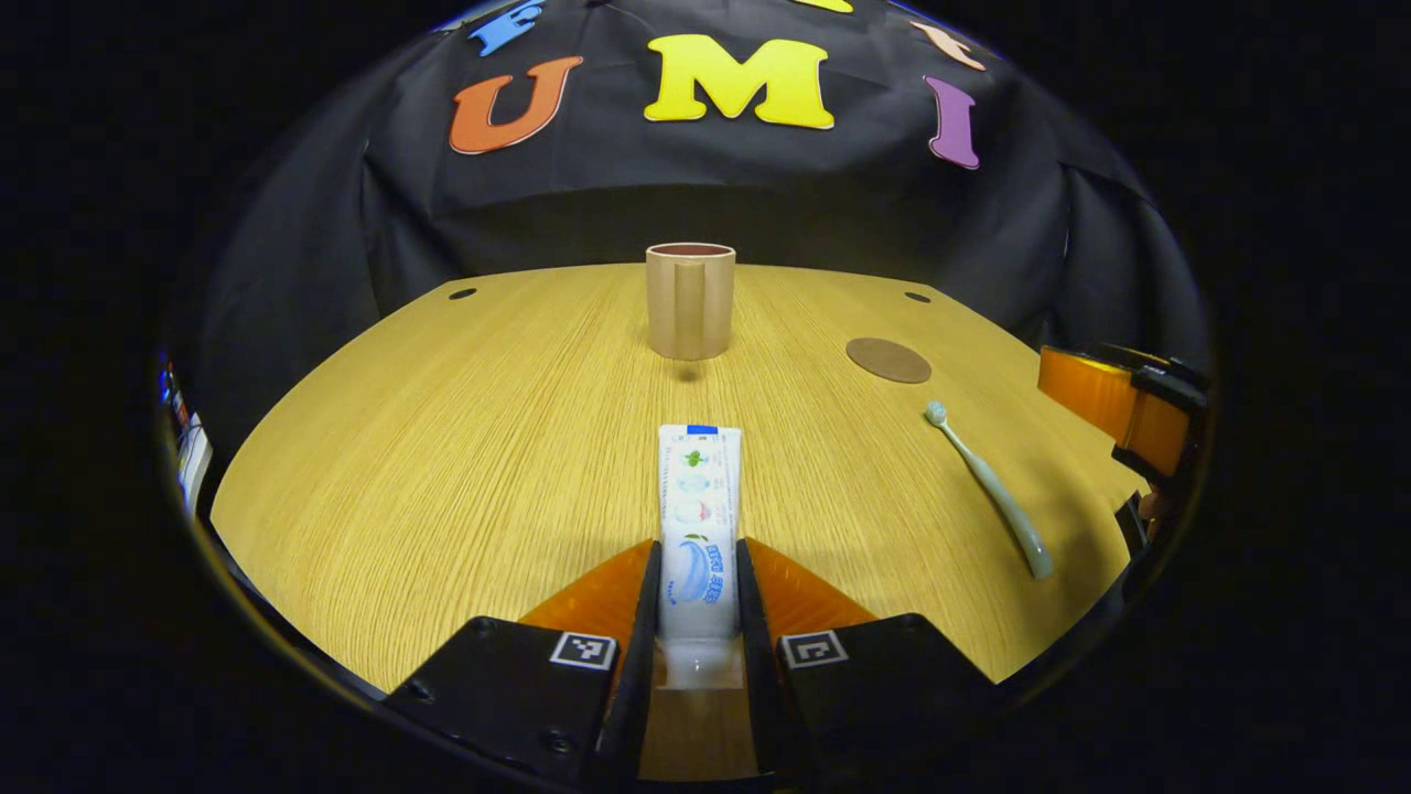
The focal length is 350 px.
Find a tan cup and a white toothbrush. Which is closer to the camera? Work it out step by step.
Tan cup: at (688, 266), depth ≈ 23.8 cm
White toothbrush: at (982, 475), depth ≈ 17.6 cm
Comparison: 17.6 < 23.8
Answer: white toothbrush
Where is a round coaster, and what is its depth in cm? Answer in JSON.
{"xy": [894, 362], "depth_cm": 30.8}
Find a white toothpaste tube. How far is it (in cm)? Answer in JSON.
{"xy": [698, 610], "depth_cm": 11.0}
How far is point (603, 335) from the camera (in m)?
0.34
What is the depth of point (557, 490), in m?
0.18
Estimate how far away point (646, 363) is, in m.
0.29
